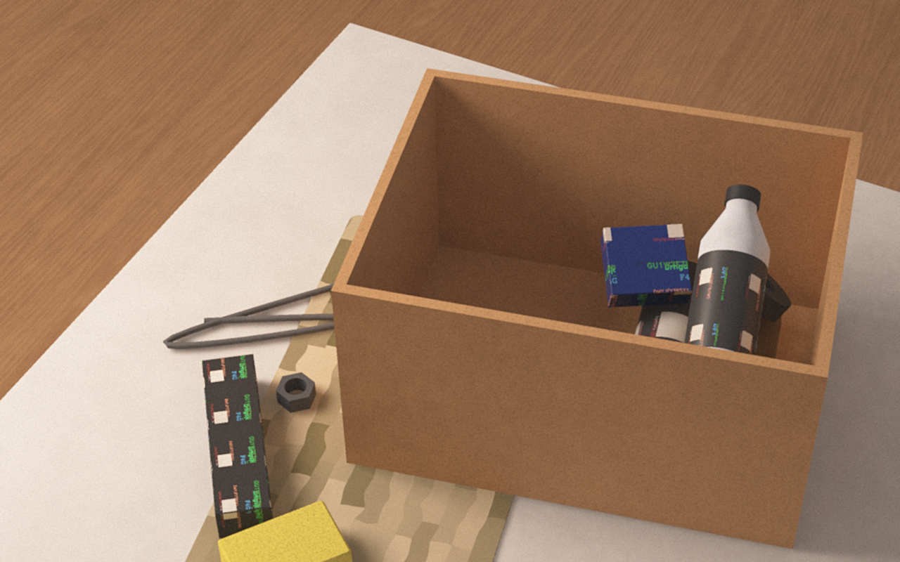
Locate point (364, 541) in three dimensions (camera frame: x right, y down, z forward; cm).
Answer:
(-7.4, 22.5, 152.5)

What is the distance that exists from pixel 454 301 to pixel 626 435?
1.040 feet

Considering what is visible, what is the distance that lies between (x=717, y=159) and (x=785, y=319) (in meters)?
0.191

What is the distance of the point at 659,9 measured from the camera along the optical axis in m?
3.382

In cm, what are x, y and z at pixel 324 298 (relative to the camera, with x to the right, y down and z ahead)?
(-12.4, 1.7, 173.5)

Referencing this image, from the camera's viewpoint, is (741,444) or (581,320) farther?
(581,320)

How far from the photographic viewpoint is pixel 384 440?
1551mm

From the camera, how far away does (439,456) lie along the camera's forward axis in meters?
1.546

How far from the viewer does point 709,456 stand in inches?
57.29

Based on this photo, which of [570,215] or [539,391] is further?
[570,215]

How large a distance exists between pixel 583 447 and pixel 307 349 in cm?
32.7

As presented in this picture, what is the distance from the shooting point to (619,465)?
149.3cm

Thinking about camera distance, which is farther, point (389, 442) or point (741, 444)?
point (389, 442)

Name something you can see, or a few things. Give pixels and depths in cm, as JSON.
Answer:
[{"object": "box", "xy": [645, 265], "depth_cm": 161.1}, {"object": "nut", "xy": [294, 385], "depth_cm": 164.5}]

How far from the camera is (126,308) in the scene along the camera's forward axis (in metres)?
1.733

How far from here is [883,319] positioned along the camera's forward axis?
1705mm

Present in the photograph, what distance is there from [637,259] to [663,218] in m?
0.082

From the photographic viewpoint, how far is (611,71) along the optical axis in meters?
3.250
